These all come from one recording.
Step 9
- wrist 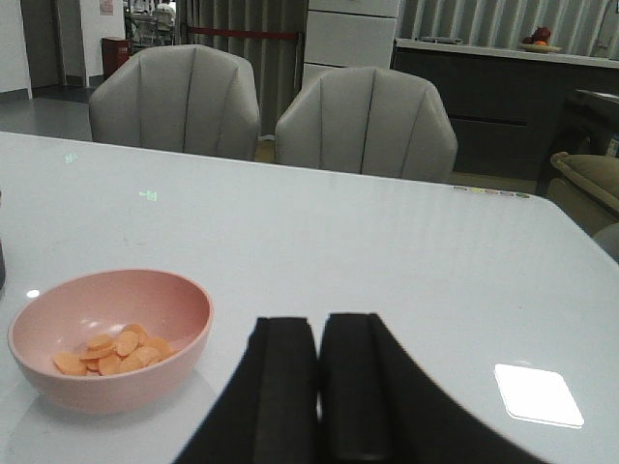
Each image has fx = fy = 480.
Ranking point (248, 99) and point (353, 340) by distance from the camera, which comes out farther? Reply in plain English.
The more distant is point (248, 99).

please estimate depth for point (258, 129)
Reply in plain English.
Estimated at 127.7 cm.

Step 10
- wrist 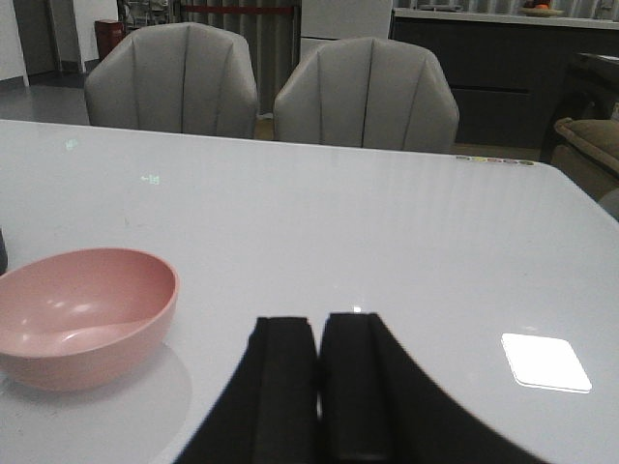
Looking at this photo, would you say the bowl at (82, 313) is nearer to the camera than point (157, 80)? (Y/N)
Y

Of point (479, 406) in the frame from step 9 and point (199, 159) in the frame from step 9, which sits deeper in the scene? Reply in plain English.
It would be point (199, 159) in the frame from step 9.

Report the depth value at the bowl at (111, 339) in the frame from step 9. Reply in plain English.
Roughly 37.9 cm from the viewpoint.

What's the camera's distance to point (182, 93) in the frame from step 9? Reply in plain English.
Around 138.6 cm.

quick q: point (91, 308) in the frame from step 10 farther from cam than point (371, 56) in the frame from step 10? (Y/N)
N

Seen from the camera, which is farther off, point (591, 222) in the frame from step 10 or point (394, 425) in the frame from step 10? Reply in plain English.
Farther: point (591, 222) in the frame from step 10

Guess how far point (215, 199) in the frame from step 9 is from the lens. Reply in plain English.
I'd estimate 72.7 cm.

